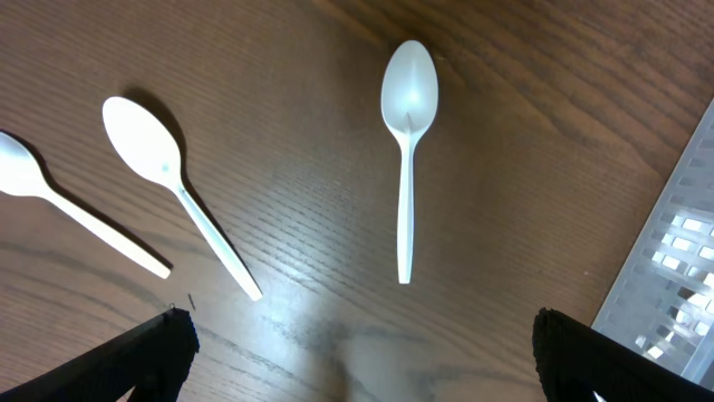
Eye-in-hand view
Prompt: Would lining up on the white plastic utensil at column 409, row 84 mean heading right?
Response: Yes

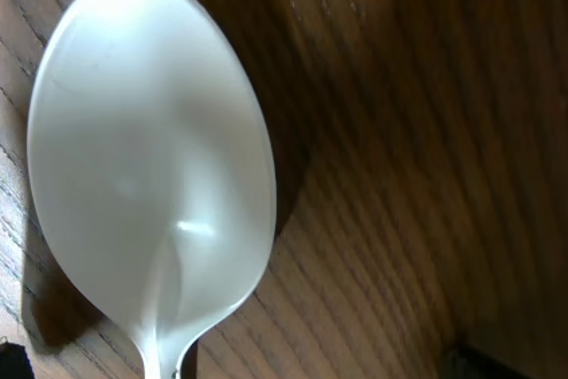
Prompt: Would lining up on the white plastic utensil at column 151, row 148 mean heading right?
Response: No

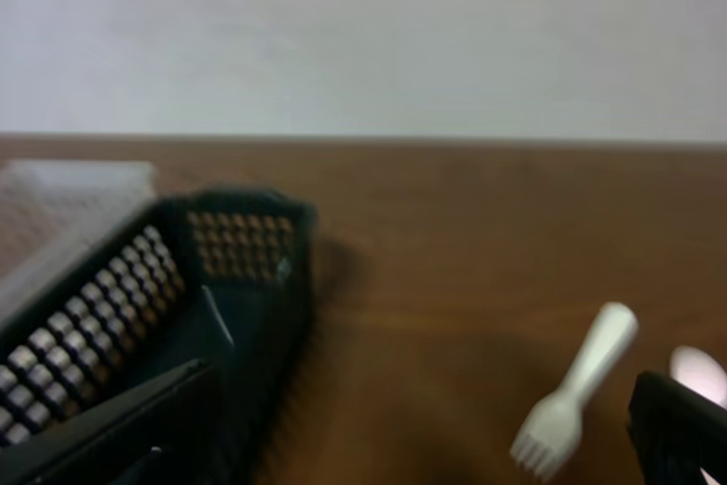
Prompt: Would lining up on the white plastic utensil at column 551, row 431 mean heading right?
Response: Yes

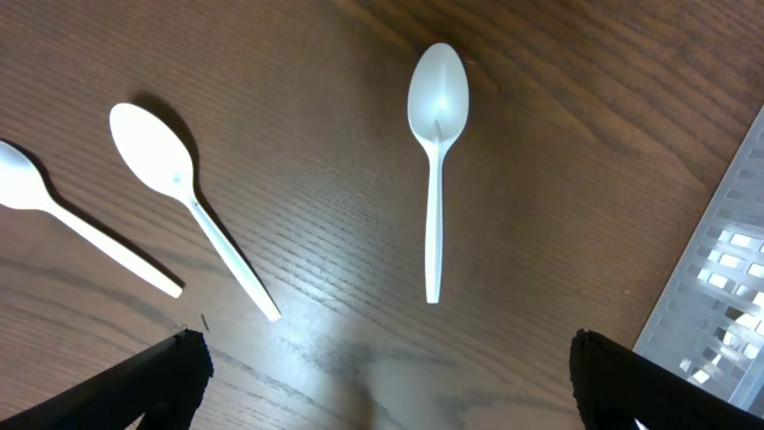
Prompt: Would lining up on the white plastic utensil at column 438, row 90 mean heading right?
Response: Yes

